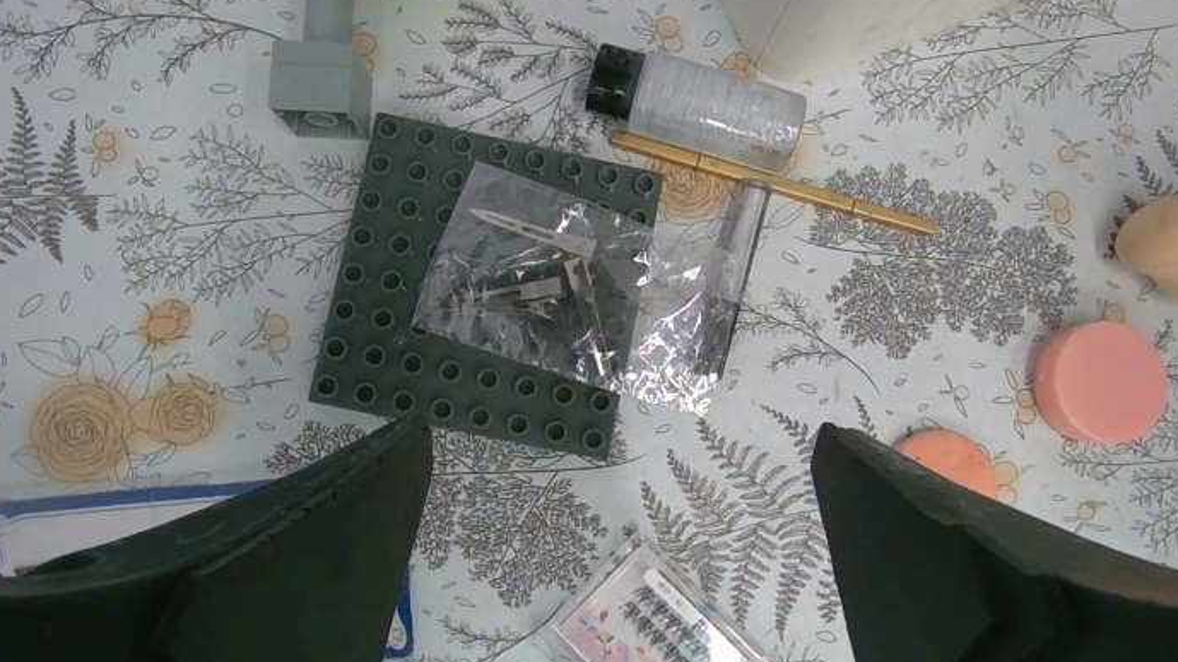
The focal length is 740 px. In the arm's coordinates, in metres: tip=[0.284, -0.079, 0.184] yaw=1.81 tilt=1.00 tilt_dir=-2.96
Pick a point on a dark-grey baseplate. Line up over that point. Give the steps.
Dark-grey baseplate: pixel (392, 370)
Spot straight below the gripper: (588, 443)
Error right in the image: about -0.081 m
Error up in the image: about 0.029 m
Image right, in the arm's axes = (cos(yaw), sin(yaw)) = (cos(1.81), sin(1.81)) = (-0.237, 0.972)
Image up, in the arm's axes = (-sin(yaw), cos(yaw)) = (-0.972, -0.237)
Move = error right * image right + error up * image up = -0.081 * (-0.237, 0.972) + 0.029 * (-0.972, -0.237) = (-0.009, -0.086) m
New position = tip + move = (0.284, -0.079) + (-0.009, -0.086) = (0.275, -0.165) m
Distance to move = sqrt((-0.009)^2 + (-0.086)^2) = 0.086 m
Lined up before moving (within 0.02 m)? 0.086 >= 0.02, so no
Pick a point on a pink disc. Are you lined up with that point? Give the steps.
Pink disc: pixel (1101, 378)
Spot straight below the gripper: (588, 443)
Error right in the image: about 0.228 m
Error up in the image: about 0.028 m
Image right, in the arm's axes = (cos(yaw), sin(yaw)) = (cos(1.81), sin(1.81)) = (-0.237, 0.972)
Image up, in the arm's axes = (-sin(yaw), cos(yaw)) = (-0.972, -0.237)
Move = error right * image right + error up * image up = 0.228 * (-0.237, 0.972) + 0.028 * (-0.972, -0.237) = (-0.081, 0.215) m
New position = tip + move = (0.284, -0.079) + (-0.081, 0.215) = (0.203, 0.136) m
Distance to move = sqrt((-0.081)^2 + 0.215^2) = 0.230 m
Lined up (within 0.02 m)? 0.230 >= 0.02, so no
